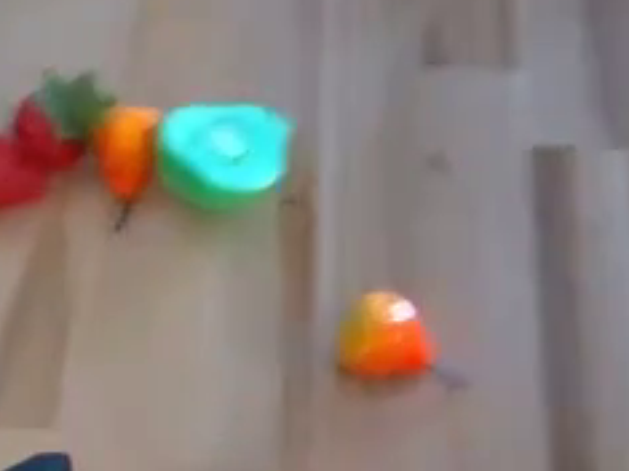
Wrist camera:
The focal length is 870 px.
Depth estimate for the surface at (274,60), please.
39.4 centimeters.
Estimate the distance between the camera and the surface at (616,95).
38.8 centimeters.
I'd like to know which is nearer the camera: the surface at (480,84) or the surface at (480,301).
The surface at (480,301).
